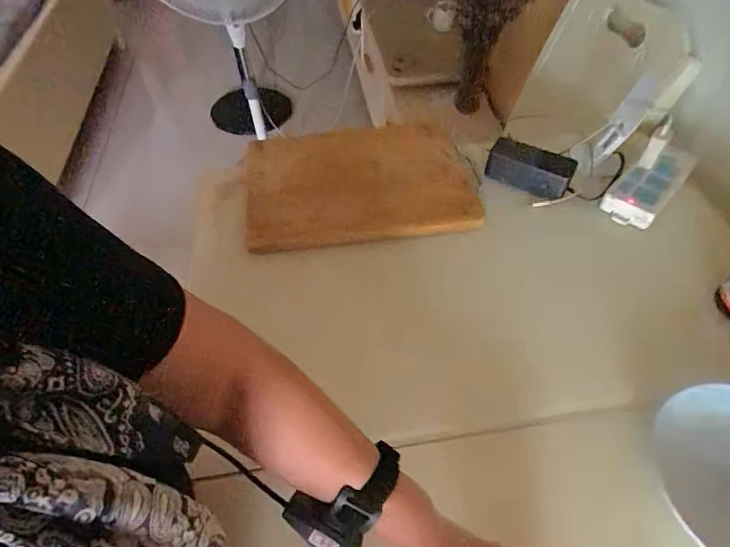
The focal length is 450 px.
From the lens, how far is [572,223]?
0.697m

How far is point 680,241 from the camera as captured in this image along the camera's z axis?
63.3 cm

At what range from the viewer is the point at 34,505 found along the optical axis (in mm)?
140

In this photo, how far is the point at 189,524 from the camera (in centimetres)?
19.1

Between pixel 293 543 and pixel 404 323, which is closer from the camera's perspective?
pixel 293 543

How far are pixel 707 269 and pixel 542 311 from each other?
0.226m

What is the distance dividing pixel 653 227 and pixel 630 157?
0.141 meters

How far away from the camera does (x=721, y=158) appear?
78.5 centimetres

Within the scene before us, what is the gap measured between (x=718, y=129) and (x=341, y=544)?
879 millimetres

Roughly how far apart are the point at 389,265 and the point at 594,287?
1.050ft

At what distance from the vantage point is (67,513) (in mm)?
149

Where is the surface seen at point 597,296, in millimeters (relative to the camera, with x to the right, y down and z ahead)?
(361, 35, 695)

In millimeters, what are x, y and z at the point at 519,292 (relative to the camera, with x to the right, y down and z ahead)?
(252, 31, 731)

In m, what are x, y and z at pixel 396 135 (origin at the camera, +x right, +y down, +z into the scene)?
(0.057, -0.247, 0.803)

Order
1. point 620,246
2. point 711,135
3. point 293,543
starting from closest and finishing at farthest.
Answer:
point 293,543 < point 620,246 < point 711,135

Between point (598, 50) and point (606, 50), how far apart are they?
0.64 inches

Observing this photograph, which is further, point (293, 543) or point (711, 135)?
point (711, 135)

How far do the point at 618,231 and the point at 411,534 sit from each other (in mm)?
548

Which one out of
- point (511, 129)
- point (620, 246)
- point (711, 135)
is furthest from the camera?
point (511, 129)

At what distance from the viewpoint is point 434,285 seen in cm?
75.2

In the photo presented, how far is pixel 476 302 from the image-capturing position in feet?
2.476

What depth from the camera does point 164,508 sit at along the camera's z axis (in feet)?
0.594

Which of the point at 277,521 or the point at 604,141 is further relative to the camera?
the point at 604,141
